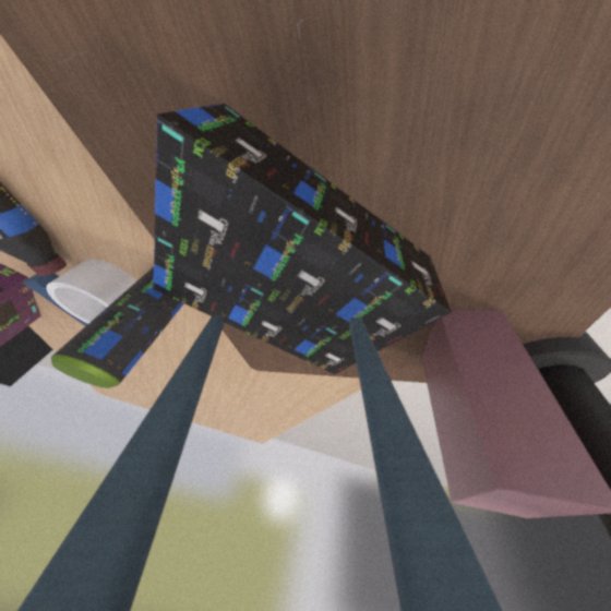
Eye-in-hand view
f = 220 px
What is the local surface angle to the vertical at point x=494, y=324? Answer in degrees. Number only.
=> 0
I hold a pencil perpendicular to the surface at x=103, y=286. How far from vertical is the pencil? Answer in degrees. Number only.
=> 90
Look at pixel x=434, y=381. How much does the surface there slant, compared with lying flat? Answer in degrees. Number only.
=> 90
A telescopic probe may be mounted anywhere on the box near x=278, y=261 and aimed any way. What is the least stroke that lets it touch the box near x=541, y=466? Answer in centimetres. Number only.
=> 6.1
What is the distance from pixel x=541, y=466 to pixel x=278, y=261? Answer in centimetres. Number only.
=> 20.8
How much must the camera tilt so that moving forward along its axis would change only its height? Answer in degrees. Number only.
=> 47
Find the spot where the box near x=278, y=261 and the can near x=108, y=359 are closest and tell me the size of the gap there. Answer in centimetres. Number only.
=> 4.4
